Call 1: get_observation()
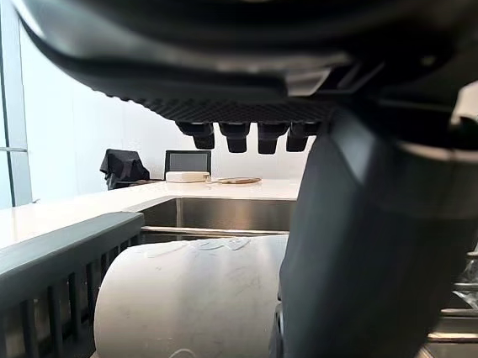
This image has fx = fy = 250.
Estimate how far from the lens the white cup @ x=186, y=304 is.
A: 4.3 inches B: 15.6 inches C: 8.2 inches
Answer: A
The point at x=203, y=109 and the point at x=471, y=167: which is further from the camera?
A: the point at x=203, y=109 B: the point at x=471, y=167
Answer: A
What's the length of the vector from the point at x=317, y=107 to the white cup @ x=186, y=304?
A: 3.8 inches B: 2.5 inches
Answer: A
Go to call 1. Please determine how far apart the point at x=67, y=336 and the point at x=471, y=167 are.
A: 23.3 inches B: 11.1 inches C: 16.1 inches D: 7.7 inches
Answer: D
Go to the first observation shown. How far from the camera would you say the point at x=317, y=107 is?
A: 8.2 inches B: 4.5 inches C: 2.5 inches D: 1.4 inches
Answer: C
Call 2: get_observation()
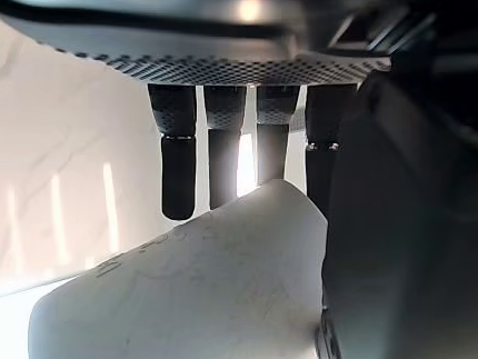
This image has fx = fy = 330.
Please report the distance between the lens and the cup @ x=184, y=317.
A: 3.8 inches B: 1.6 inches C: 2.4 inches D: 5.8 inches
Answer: A
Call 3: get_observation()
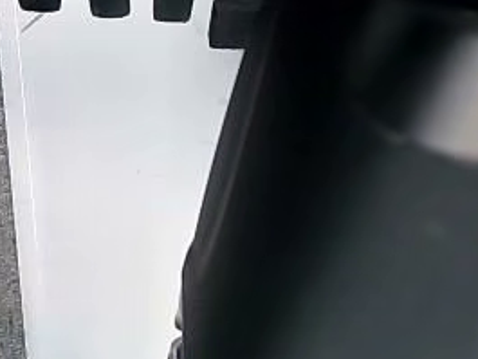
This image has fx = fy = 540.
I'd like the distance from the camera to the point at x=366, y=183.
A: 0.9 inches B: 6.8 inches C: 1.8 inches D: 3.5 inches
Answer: C
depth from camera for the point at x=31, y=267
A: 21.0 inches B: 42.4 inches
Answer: A
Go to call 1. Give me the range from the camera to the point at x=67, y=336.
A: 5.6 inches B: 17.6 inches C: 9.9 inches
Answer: A
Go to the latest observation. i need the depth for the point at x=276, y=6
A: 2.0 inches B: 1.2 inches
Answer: A
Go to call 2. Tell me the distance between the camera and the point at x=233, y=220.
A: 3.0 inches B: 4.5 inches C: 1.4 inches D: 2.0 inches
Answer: B
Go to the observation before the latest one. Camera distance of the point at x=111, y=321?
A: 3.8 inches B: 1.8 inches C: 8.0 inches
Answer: A
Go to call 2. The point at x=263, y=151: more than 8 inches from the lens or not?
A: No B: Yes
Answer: A
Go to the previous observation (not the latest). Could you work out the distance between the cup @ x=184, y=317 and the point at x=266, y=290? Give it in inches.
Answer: 1.0 inches
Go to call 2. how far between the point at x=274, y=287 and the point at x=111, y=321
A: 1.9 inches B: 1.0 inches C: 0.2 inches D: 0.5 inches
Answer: A
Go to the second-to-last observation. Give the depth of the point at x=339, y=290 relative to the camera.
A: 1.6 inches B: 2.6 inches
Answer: B
